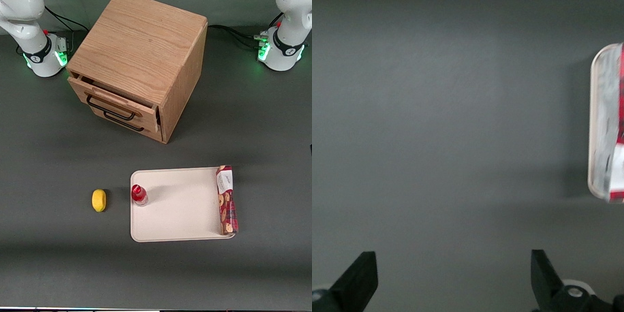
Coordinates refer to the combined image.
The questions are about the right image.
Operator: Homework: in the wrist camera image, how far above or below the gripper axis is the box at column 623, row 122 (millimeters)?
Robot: 79 mm up
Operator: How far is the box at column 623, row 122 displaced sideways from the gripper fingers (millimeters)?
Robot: 249 mm right
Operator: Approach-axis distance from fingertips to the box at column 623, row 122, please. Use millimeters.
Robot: about 259 mm
